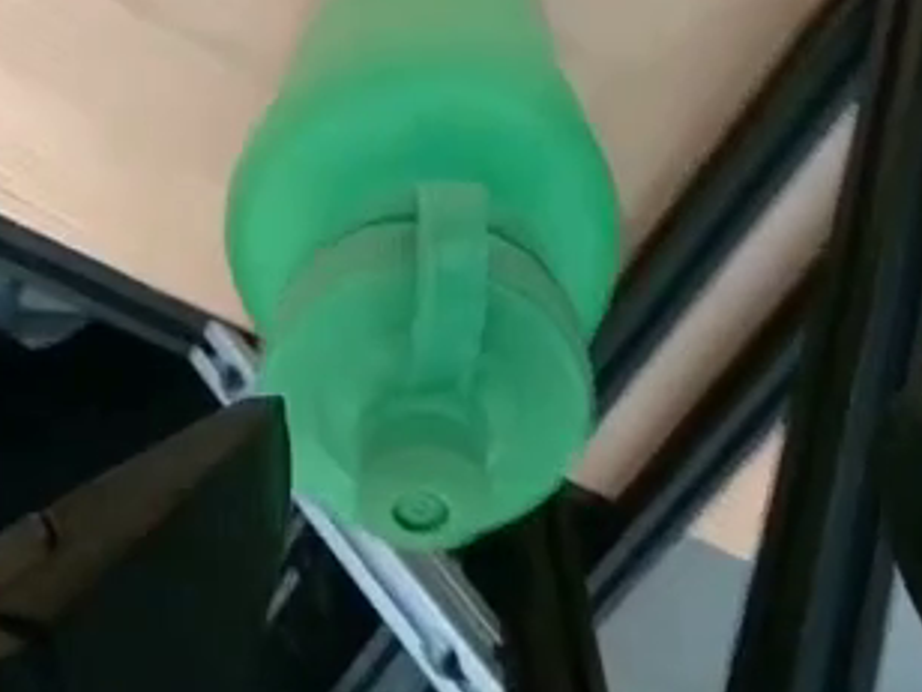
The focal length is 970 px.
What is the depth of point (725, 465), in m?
0.34
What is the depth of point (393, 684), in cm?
37.9
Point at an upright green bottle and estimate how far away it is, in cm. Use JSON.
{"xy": [417, 235], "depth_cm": 12.4}
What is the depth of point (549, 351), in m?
0.13
